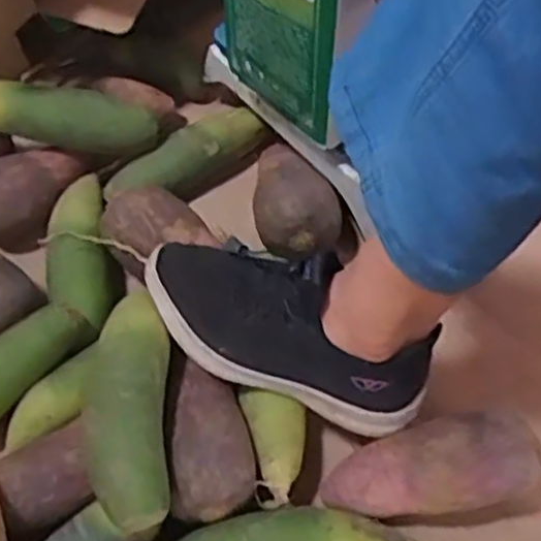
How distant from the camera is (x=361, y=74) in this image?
446 millimetres

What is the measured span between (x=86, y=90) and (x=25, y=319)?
9.98 inches

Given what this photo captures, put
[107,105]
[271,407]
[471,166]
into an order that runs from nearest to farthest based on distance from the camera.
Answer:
[471,166]
[271,407]
[107,105]

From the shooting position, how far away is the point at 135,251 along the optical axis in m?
0.655

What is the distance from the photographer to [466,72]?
35.9 cm

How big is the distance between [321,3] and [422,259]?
0.707 feet

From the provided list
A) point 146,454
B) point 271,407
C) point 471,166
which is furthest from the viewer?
point 271,407

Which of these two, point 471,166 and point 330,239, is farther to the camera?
point 330,239

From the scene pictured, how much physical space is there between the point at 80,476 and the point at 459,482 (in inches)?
11.18

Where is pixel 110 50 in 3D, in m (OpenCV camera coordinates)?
(-0.184, -0.255, 0.840)

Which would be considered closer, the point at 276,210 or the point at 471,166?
the point at 471,166

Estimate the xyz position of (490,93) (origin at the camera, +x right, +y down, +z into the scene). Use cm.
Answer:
(10.4, -8.4, 35.9)

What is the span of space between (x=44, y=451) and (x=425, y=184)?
1.182 ft

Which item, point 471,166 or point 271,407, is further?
point 271,407

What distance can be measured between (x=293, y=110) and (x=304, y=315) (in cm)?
20.4

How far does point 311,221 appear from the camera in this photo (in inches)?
26.13

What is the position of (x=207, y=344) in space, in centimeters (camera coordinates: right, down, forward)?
(-5.0, 5.8, 58.1)

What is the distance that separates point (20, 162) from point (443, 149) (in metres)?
0.462

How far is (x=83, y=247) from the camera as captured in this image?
2.207 ft

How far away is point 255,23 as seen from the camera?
617 mm

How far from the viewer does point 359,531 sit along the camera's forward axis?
0.545 m

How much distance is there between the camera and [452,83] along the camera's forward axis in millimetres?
368

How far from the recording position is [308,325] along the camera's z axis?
553 mm
